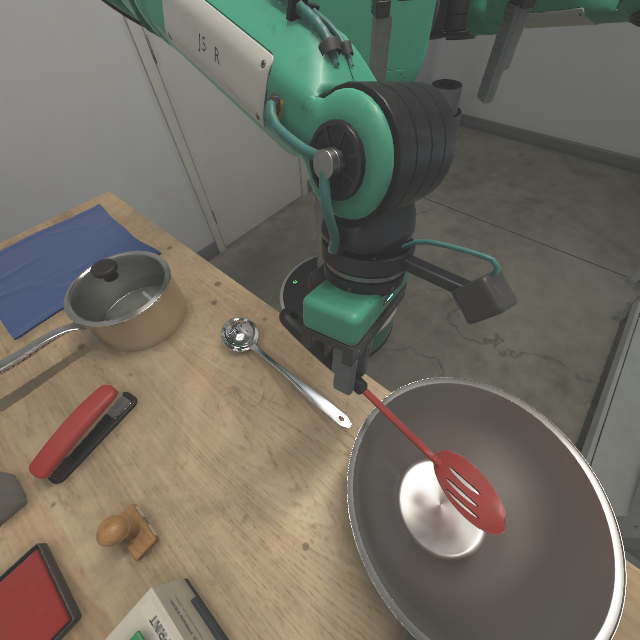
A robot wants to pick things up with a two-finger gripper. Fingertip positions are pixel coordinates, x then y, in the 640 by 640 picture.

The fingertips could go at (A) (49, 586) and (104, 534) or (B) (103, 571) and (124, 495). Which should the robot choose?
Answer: B

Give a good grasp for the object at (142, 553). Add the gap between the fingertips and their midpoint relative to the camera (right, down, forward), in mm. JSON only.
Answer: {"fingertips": [[96, 556], [143, 506]], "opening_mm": 64, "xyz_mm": [-242, 255, 365]}

